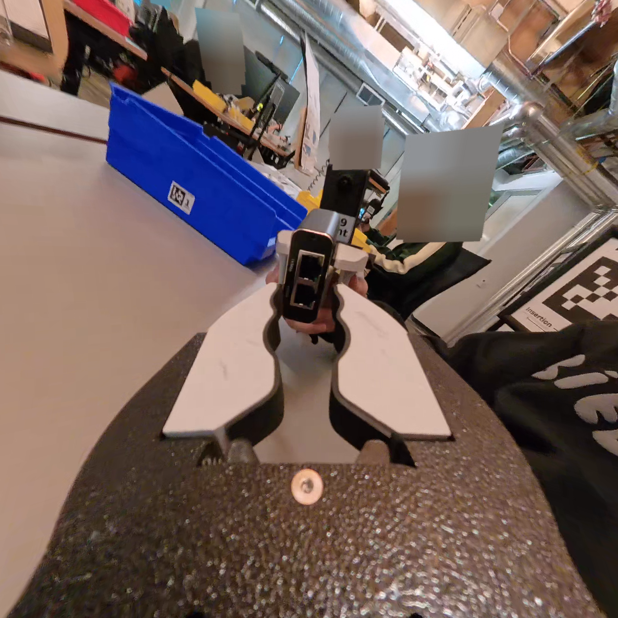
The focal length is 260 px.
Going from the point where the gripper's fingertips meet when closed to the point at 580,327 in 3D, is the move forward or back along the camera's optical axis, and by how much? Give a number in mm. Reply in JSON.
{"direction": "forward", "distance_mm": 176}

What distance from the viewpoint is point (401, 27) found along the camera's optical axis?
3849 millimetres

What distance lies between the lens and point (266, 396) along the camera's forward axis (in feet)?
0.231

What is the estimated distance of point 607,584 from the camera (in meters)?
0.174

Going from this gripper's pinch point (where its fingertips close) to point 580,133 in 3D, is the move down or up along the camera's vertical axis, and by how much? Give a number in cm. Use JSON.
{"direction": "up", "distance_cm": 180.0}

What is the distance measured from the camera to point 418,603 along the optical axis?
3.7cm

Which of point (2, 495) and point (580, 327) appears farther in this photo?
point (580, 327)

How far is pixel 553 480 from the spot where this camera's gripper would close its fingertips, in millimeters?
293

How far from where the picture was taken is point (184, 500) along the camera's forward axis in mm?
47

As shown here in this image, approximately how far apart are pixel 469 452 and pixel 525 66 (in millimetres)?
4690

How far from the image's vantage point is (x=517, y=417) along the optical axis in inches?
11.30

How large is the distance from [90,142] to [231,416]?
567 millimetres

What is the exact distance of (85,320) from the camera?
196mm

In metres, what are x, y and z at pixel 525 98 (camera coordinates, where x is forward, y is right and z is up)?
(2.789, 2.325, 2.260)

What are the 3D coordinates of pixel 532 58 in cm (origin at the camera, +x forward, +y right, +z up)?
(280.0, 241.8, 270.6)

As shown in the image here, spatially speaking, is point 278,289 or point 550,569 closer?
point 550,569

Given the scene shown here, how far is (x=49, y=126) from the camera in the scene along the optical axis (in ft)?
1.228

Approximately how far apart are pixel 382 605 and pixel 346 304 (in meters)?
0.085

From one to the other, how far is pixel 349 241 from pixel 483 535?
286 millimetres

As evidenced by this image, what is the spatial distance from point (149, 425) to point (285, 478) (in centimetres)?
3.7

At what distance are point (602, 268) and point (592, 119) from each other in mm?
3296

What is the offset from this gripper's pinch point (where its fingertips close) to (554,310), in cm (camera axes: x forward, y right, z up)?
(49.8, 60.7, -1.4)

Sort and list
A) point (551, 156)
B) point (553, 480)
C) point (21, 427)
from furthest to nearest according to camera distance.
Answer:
1. point (551, 156)
2. point (553, 480)
3. point (21, 427)

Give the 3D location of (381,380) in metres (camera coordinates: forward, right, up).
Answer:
(0.075, 0.021, -0.021)

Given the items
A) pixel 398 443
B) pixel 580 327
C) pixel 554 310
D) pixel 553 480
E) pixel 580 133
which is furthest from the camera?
pixel 580 133

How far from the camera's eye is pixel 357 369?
0.258 feet

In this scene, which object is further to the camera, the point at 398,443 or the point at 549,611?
the point at 398,443
